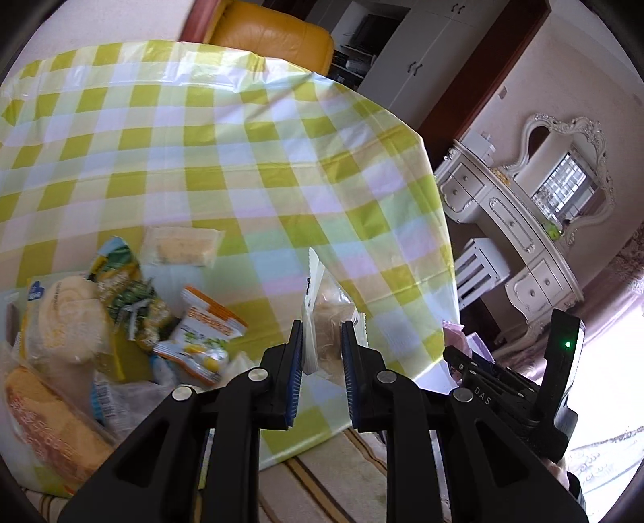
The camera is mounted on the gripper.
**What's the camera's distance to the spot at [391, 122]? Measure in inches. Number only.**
15.0

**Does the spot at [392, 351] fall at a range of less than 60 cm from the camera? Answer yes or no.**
Yes

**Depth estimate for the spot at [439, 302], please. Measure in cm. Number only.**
35.1

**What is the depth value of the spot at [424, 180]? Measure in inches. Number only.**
14.0

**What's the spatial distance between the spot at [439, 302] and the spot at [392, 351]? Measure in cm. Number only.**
13.8

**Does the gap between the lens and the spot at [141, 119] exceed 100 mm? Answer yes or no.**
Yes

